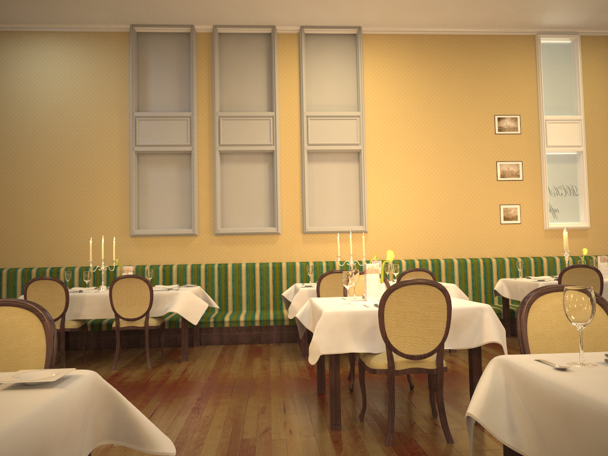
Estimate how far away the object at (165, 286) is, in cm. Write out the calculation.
Endpoints: (153, 287), (178, 286)
Physical size: about 30.5 cm
Size in the image = sqrt((178 - 153)^2 + (287 - 286)^2) = 25 px
Focal length: about 530 px
Distance from the camera = focal length * physical size / size in the image = 530 * 30.5 / 25 = 646.6 cm
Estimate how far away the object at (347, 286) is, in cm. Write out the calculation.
Endpoints: (347, 271), (349, 304)
Physical size: about 23.1 cm
Size in the image = sqrt((349 - 347)^2 + (304 - 271)^2) = 33 px
Distance from the camera = focal length * physical size / size in the image = 530 * 23.1 / 33 = 371.0 cm
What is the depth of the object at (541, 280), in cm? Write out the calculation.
Endpoints: (533, 280), (550, 278)
Physical size: about 20.3 cm
Size in the image = sqrt((550 - 533)^2 + (280 - 278)^2) = 17 px
Distance from the camera = focal length * physical size / size in the image = 530 * 20.3 / 17 = 632.9 cm
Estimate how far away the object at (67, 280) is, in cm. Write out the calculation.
Endpoints: (69, 270), (67, 288)
Physical size: about 21.8 cm
Size in the image = sqrt((69 - 67)^2 + (288 - 270)^2) = 18 px
Distance from the camera = focal length * physical size / size in the image = 530 * 21.8 / 18 = 641.9 cm
